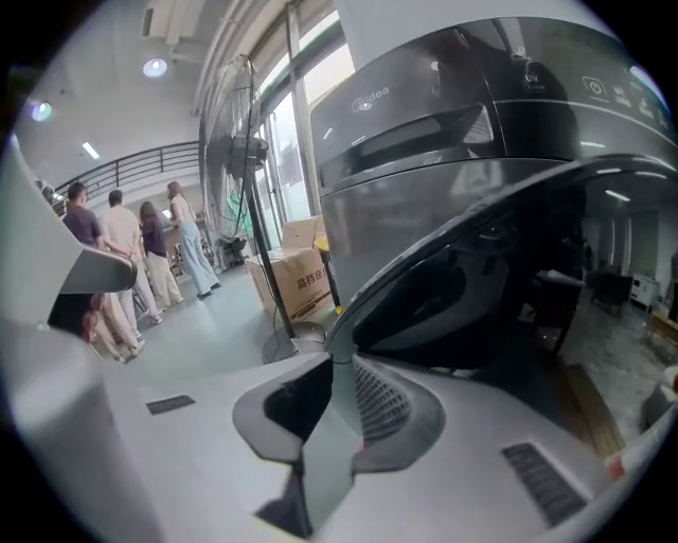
Would you say the surface at (378,135) or the surface at (380,264) is farther from the camera?
surface at (380,264)
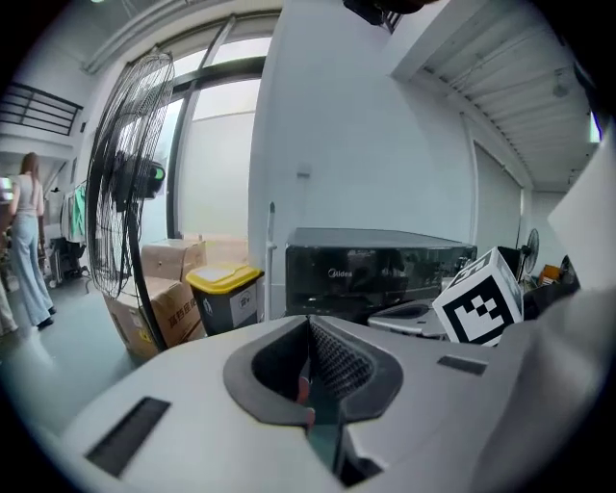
Would you say the surface at (284,170) or the surface at (397,329) is farther from the camera?
surface at (284,170)
